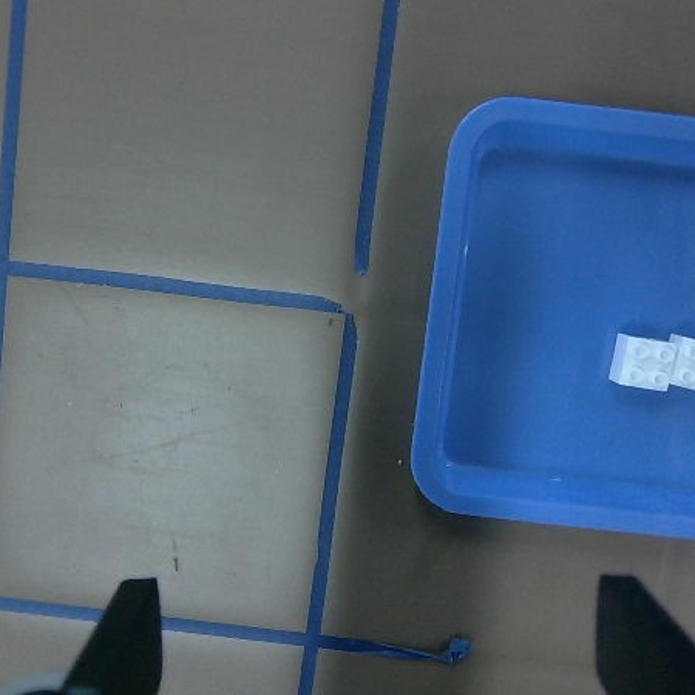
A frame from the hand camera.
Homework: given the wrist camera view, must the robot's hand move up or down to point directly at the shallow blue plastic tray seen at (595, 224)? up
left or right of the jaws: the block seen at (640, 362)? right
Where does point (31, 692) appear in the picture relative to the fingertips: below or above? below
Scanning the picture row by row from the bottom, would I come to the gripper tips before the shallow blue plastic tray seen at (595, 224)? yes
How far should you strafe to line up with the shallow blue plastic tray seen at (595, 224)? 166 millimeters to the right
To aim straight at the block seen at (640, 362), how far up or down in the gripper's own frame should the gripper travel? 2 millimeters up
